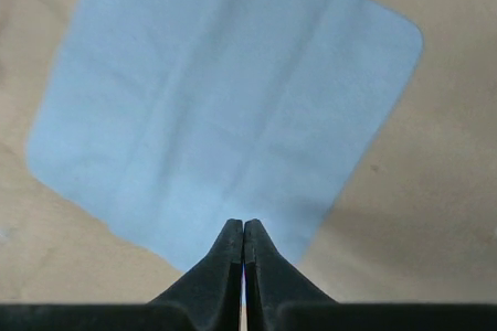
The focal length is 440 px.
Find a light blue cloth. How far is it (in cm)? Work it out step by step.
Position in the image: (225, 82)
Endpoints: (69, 29), (351, 172)
Apparent size = sqrt((351 - 69)**2 + (172 - 29)**2) = 316 px
True size ~ 13.3 cm
Distance from the camera = focal length * true size / apparent size = 440 * 13.3 / 316 = 18.5 cm
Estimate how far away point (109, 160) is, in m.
0.195
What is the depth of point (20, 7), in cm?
18.7
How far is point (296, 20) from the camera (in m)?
0.164
